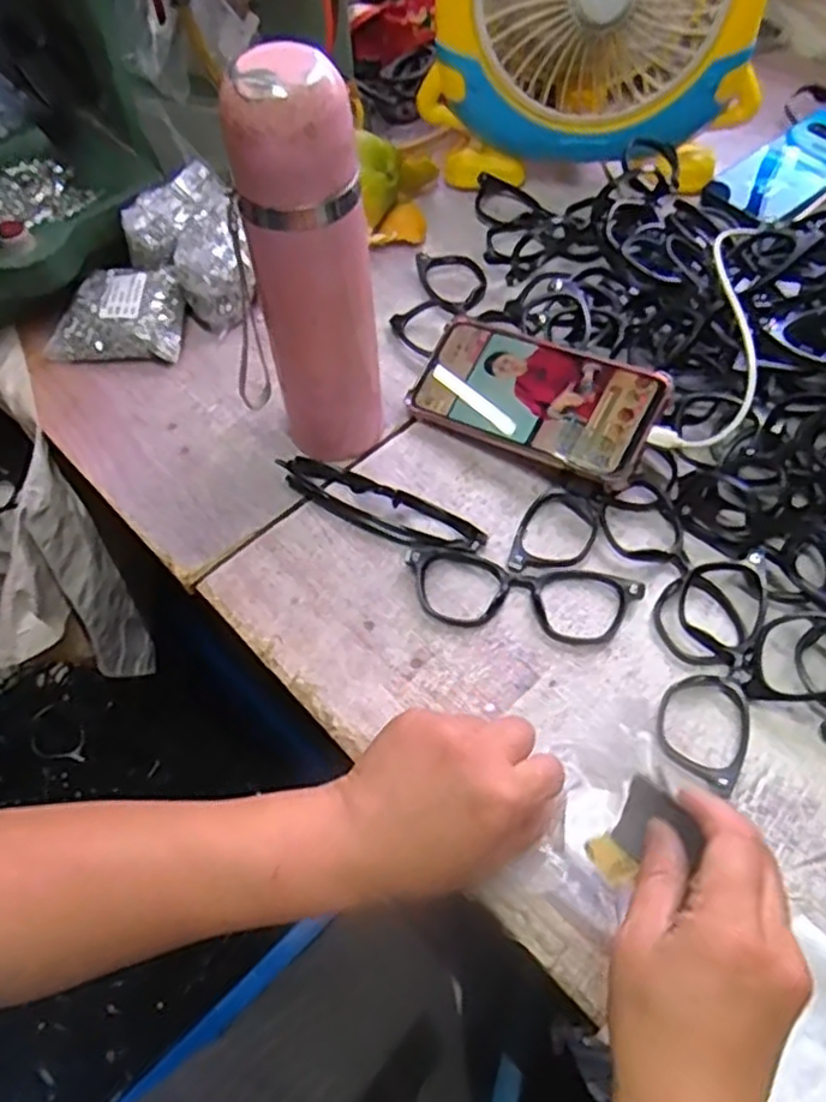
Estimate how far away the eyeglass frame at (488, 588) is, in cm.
47.6
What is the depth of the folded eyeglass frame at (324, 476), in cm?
50.0
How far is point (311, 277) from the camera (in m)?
0.427
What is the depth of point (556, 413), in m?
0.518
